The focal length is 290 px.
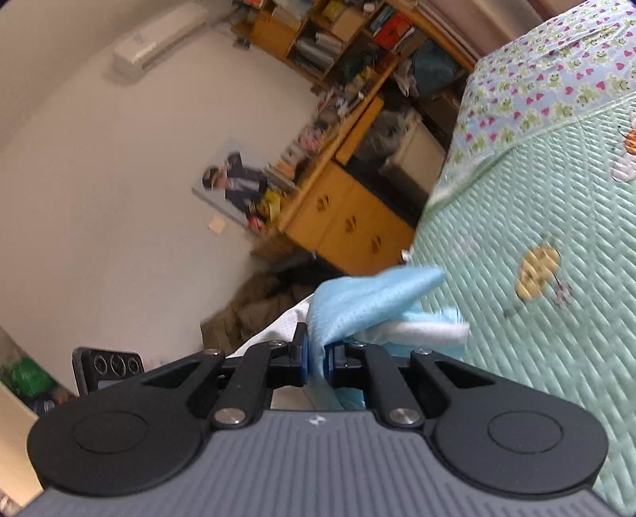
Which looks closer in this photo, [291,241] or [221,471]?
[221,471]

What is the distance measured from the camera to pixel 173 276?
144.9cm

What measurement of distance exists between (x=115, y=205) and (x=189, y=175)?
47.1 centimetres

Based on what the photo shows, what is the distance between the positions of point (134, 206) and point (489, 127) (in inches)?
65.56

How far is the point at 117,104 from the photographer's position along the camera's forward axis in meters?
1.385

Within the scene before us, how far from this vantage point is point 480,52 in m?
1.293

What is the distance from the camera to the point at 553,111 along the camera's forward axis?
455mm

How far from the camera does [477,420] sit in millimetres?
50

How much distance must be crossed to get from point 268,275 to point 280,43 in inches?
65.14

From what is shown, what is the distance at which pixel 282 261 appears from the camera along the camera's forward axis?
1.301 meters

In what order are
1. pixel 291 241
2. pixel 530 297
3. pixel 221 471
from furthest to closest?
pixel 291 241 > pixel 530 297 > pixel 221 471

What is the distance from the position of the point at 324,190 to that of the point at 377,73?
1023 millimetres

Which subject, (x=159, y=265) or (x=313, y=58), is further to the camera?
(x=313, y=58)

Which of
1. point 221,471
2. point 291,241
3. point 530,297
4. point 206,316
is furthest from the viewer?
point 206,316

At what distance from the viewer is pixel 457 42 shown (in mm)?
1319

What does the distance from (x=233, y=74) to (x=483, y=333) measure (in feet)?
7.108

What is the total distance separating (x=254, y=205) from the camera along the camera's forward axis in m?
1.676

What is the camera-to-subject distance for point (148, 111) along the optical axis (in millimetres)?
1476

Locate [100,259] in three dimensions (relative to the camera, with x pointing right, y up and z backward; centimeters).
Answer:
(-117.4, 0.5, -127.7)

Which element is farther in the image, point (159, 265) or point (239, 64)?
point (239, 64)

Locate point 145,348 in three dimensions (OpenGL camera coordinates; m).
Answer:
(-0.918, -0.468, -1.323)

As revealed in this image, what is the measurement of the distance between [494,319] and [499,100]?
0.693m

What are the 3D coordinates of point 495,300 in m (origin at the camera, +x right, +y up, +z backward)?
(0.273, -0.063, -0.399)
